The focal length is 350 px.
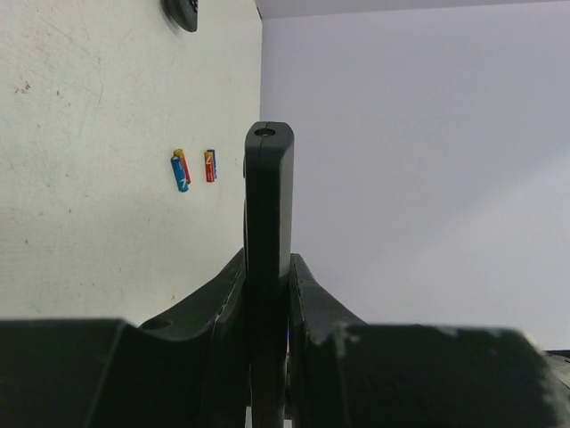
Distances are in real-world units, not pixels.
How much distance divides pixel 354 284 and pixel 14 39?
2.424 ft

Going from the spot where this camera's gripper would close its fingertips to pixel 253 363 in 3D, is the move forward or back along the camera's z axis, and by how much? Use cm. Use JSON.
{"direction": "back", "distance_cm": 3.4}

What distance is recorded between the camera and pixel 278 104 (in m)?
0.861

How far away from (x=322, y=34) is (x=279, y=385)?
2.934 feet

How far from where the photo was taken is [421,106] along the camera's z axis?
806 millimetres

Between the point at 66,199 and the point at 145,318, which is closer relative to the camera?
the point at 66,199

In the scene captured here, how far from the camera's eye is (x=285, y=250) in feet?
0.335

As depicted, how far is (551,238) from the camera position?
749 millimetres

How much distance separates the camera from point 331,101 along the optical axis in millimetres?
841

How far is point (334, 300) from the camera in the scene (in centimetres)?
9.2

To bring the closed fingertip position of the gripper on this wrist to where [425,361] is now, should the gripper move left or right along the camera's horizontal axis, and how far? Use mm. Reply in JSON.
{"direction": "right", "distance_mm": 18}

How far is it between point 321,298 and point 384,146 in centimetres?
78.1

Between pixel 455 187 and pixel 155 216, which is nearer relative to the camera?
pixel 155 216

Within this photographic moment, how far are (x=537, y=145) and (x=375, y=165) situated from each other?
35.1 cm

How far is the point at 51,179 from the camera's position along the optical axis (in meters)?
0.228

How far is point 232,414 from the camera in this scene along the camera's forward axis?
0.276 feet

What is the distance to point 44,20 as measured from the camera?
8.69 inches

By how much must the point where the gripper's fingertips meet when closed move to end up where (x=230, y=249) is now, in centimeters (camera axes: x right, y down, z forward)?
(-8.9, 3.8, 47.0)

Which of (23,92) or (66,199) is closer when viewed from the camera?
(23,92)

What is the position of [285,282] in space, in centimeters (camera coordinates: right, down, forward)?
(0.1, 2.0, 10.8)

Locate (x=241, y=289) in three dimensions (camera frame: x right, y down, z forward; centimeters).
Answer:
(-1.2, 2.1, 10.1)

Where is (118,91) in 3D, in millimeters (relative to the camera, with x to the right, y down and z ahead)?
(-141, -108, 297)

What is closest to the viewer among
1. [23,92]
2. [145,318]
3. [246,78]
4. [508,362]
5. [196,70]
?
[508,362]

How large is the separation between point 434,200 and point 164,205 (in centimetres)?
62.6

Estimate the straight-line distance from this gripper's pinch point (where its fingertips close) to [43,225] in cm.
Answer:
16.7

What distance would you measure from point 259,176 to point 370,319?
0.788 m

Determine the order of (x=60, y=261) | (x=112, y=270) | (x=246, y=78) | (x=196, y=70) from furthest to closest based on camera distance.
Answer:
(x=246, y=78) → (x=196, y=70) → (x=112, y=270) → (x=60, y=261)
